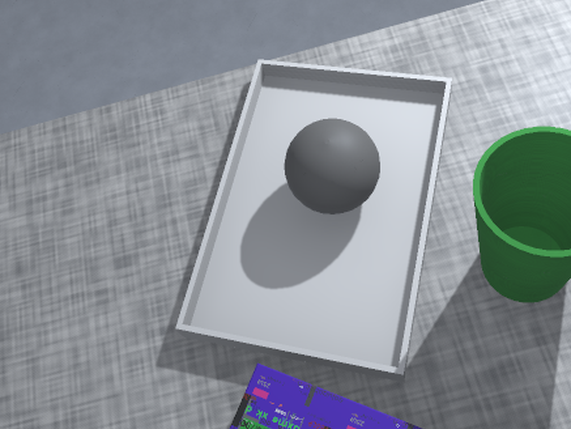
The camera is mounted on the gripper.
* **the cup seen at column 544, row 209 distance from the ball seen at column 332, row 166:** 4.7 inches
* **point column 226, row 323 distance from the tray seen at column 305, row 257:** 2.4 inches
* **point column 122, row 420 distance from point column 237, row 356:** 2.9 inches
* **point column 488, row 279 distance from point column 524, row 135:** 3.8 inches
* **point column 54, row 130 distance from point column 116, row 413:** 8.3 inches
